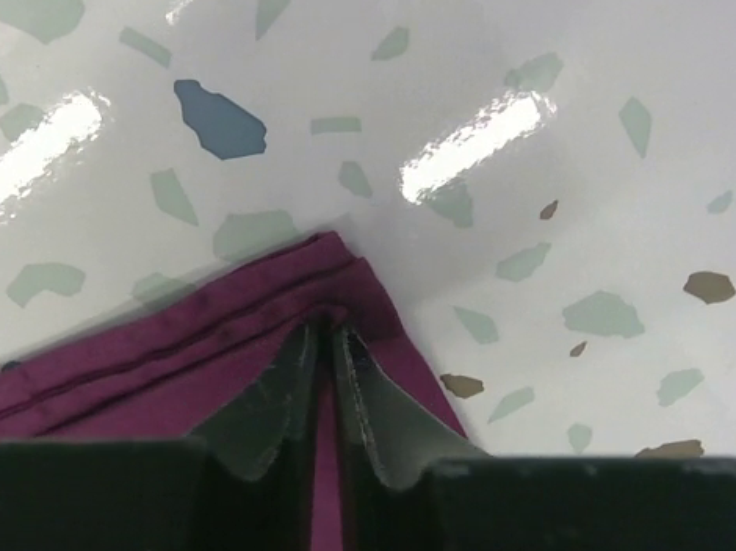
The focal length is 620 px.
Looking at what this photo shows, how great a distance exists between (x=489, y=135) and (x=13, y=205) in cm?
10.5

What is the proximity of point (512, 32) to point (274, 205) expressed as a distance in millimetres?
61

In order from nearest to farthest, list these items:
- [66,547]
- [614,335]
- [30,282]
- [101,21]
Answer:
1. [66,547]
2. [101,21]
3. [30,282]
4. [614,335]

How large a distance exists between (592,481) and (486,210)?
0.369 ft

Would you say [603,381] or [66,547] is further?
[603,381]

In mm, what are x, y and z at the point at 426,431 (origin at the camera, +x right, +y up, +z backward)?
(8, -21, -85)

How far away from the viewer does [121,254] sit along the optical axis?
139 mm

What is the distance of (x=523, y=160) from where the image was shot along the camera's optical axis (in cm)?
13.7

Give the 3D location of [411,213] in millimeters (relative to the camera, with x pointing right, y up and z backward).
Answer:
(10, 14, -141)

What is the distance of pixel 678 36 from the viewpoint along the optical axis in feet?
0.416

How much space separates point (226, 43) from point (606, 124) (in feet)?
0.268

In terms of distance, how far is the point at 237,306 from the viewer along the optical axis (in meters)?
0.146

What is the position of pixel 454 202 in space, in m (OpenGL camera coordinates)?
(0.019, 0.016, -0.140)

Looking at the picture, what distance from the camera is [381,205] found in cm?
13.9

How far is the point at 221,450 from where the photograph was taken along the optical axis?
75mm

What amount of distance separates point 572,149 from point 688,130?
0.025 m

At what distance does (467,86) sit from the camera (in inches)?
5.03

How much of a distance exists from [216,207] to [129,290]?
0.031 m

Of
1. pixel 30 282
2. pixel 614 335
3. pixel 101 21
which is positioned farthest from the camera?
pixel 614 335

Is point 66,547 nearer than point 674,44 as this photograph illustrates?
Yes

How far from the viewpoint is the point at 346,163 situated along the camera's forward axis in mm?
133

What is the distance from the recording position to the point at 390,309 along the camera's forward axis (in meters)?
0.149

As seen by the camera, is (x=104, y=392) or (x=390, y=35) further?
(x=104, y=392)
